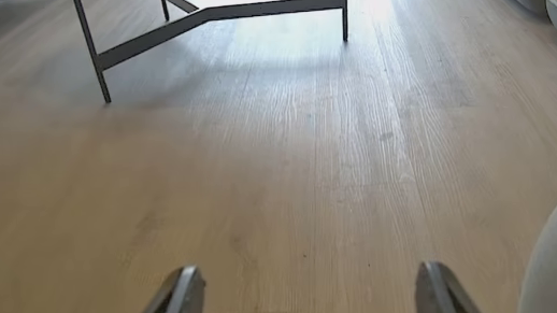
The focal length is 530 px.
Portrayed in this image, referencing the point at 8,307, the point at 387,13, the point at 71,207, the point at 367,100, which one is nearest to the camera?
the point at 8,307

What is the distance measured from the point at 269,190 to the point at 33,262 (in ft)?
1.317

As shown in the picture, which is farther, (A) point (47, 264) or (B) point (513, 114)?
(B) point (513, 114)

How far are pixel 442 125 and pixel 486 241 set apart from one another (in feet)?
1.190

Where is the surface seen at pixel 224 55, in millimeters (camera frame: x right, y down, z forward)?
(-152, -290, 1561)

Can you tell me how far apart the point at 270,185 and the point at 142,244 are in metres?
0.247

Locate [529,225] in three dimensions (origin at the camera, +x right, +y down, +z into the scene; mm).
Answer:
(384, 105, 787)

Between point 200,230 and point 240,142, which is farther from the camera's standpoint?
point 240,142

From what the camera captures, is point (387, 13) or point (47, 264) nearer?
point (47, 264)

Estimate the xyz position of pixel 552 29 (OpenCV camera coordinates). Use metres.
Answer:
(0.764, -0.354, 1.461)

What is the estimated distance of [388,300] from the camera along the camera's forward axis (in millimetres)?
695

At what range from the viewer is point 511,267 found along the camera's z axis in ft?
2.361

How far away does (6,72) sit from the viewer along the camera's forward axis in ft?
5.426

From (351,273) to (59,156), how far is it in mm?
724

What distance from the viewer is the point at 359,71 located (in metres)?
1.359

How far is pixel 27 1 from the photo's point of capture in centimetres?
243.0

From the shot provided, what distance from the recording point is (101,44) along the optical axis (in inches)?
69.24

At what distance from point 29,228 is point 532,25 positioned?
138.9cm

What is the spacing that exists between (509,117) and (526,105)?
0.067m

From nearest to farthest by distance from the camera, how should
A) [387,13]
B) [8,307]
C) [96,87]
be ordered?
1. [8,307]
2. [96,87]
3. [387,13]

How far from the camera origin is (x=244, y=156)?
1.069 m

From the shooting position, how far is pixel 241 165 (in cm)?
104.1

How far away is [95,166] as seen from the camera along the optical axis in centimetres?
110.1
